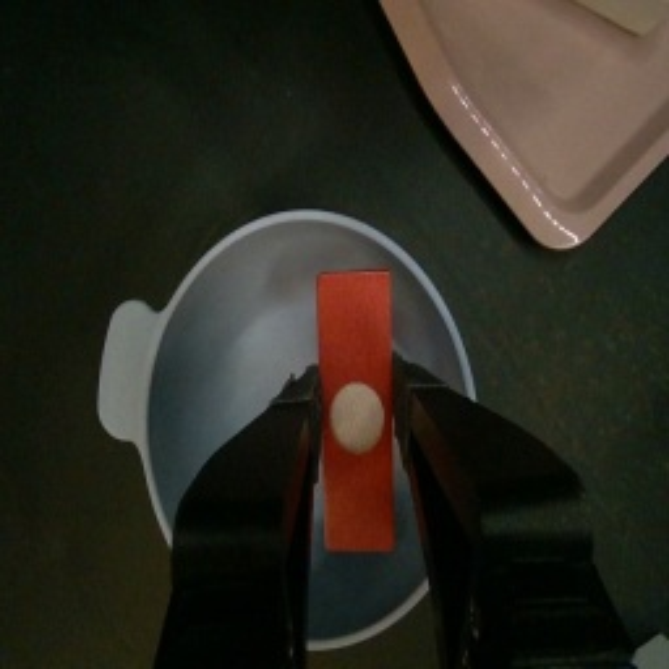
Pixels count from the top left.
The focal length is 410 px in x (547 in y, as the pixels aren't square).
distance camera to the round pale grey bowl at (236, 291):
17.1 cm
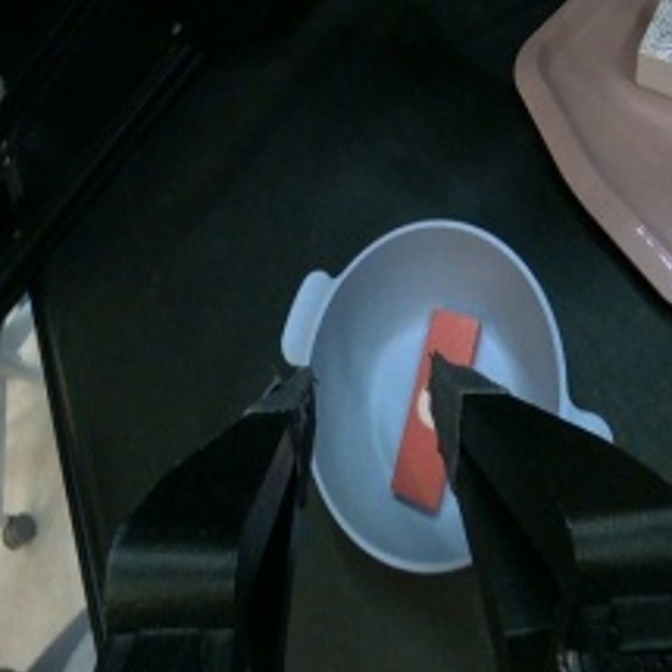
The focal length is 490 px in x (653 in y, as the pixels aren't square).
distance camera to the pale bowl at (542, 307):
20.3 cm
